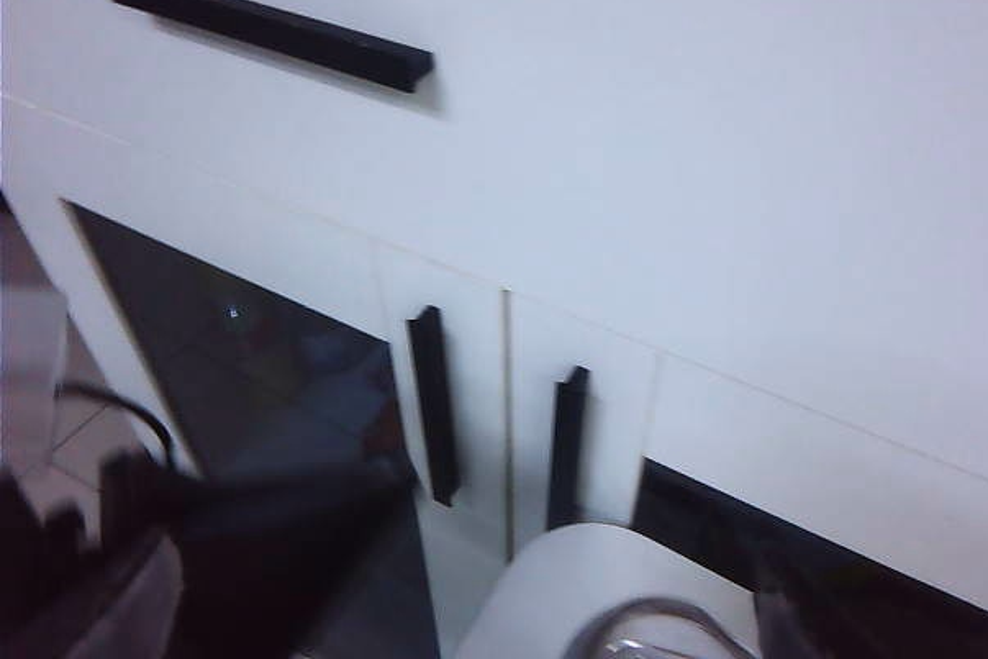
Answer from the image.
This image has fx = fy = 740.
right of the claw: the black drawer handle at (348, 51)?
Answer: no
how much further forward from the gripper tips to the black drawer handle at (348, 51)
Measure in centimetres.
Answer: about 18.9 cm
